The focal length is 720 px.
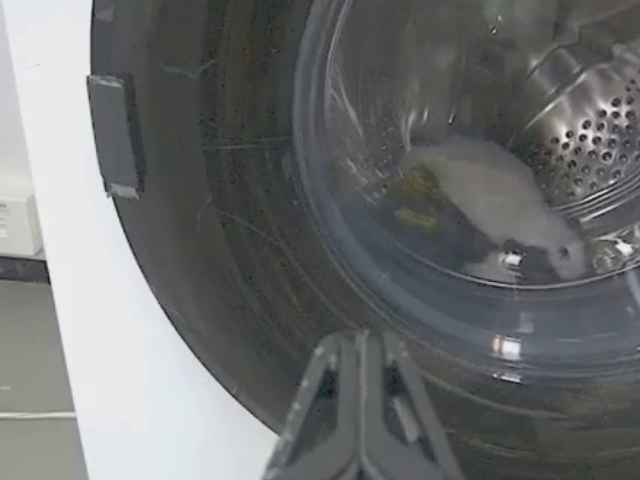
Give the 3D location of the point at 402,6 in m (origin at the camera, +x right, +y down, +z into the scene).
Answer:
(0.043, -0.123, 0.386)

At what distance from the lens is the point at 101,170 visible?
14.93 inches

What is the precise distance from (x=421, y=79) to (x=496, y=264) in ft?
0.409

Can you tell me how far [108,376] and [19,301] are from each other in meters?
0.698

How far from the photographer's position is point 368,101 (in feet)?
1.351

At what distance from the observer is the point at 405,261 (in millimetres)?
449

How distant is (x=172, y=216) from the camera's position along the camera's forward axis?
393 millimetres

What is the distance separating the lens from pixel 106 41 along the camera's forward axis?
36.0 cm

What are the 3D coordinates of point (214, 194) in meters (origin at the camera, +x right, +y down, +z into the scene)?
(-0.057, -0.024, 0.392)

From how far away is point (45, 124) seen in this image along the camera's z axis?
41.0cm

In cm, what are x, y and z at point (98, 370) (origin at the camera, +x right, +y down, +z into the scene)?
(-15.2, 9.0, 49.0)

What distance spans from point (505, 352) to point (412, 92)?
171mm

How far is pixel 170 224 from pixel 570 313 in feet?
0.820

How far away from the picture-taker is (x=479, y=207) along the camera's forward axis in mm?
436

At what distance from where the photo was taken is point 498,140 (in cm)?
41.8

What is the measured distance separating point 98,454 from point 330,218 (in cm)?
26.3

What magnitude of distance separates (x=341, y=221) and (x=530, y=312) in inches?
5.29

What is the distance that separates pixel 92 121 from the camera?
1.212ft
